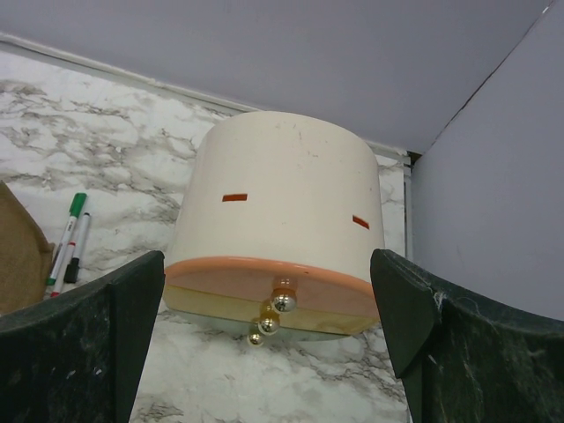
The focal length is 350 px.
What's nearer the camera in this picture, the point at (473, 222) or the point at (279, 170)? Reply in plain English. The point at (279, 170) is closer.
What's the depth to the point at (340, 96)? Reply in plain English. About 642 mm from the camera.
depth from camera for the point at (181, 132)
Reply in plain English. Depth: 616 mm.
Give the 3D distance separating the point at (279, 170) and the point at (181, 132). Reply in plain English. approx 371 mm
